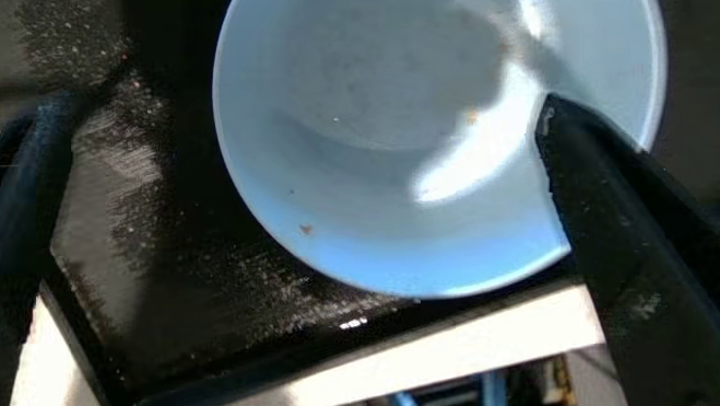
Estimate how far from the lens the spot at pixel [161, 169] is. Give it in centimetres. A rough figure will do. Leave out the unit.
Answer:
26
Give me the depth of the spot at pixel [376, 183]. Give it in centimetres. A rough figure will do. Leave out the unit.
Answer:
24
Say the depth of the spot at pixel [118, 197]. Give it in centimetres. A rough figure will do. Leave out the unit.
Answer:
26
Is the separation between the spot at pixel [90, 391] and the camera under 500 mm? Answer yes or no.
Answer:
Yes.
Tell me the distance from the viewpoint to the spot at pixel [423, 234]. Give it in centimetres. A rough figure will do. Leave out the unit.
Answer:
23
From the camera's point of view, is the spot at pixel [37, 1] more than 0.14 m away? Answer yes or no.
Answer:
Yes.
